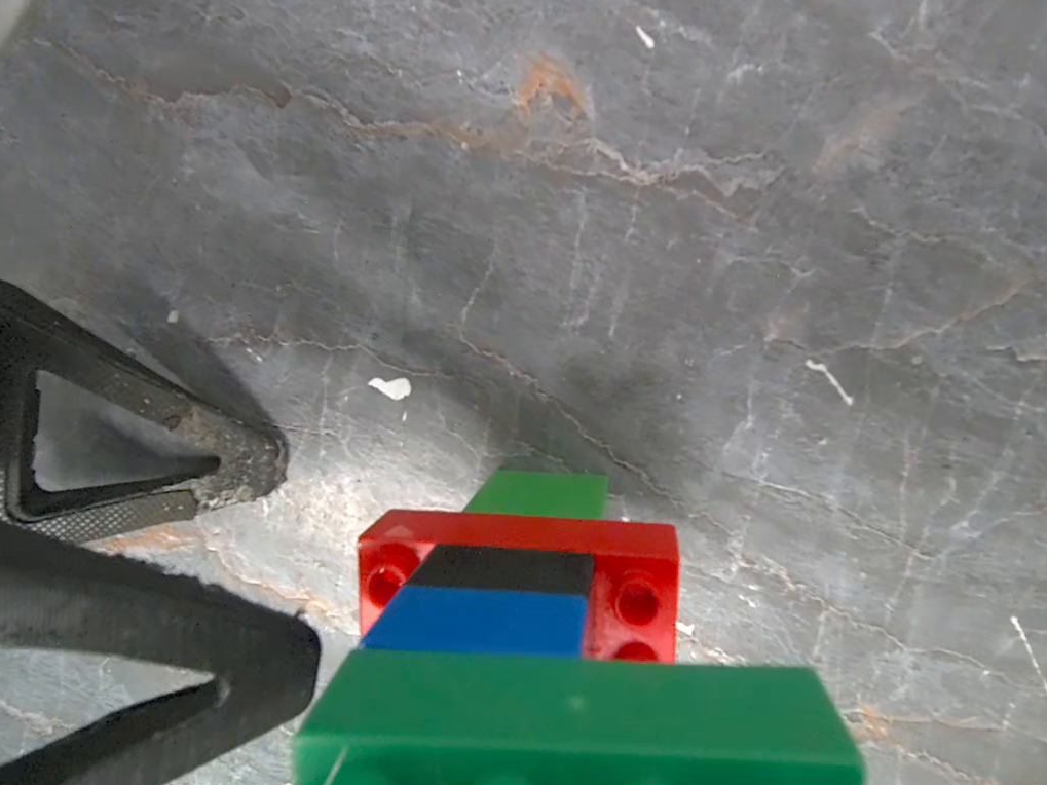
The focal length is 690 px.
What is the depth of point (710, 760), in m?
0.075
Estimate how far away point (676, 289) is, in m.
0.177
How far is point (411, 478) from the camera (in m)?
0.194
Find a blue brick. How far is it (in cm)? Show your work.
Position in the image: (449, 621)
Endpoints: (380, 616), (585, 625)
Size in pixels = sqrt((585 - 380)^2 + (625 - 616)^2) = 205 px
True size ≈ 3.1 cm
Distance = focal length * true size / size in pixels = 690 * 3.1 / 205 = 10.4 cm
